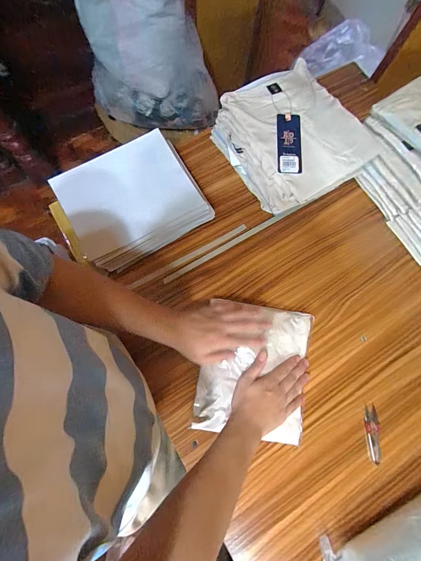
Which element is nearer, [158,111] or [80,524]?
[80,524]

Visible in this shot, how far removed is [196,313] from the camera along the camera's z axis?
0.467 m

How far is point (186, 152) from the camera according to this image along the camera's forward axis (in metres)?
0.630

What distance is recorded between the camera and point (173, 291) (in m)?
0.557

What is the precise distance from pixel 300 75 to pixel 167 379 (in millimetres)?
681

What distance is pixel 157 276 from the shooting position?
0.560 metres

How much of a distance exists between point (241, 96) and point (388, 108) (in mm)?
283

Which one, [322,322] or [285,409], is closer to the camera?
[285,409]

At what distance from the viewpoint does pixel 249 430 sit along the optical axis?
41.0cm

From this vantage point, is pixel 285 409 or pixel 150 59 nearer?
pixel 285 409

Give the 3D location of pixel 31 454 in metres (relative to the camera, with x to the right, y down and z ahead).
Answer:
(-0.131, 0.128, 0.188)

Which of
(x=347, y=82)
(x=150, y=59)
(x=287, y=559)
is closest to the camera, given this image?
(x=287, y=559)

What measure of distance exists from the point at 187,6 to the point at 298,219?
1046mm

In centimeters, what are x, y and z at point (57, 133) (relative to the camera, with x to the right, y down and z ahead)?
(-91.0, -87.5, 152.8)

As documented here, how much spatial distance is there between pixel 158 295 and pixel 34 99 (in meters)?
1.568

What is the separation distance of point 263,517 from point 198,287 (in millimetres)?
443

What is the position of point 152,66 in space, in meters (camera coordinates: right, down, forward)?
(-0.233, -0.862, 1.032)

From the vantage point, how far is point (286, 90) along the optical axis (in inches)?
19.99

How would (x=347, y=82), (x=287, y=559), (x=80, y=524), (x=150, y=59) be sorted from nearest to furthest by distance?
1. (x=80, y=524)
2. (x=287, y=559)
3. (x=347, y=82)
4. (x=150, y=59)

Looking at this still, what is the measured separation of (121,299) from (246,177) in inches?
15.63

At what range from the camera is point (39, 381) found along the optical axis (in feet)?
0.706

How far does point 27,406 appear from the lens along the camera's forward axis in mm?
198

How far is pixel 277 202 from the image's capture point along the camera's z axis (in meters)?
0.527
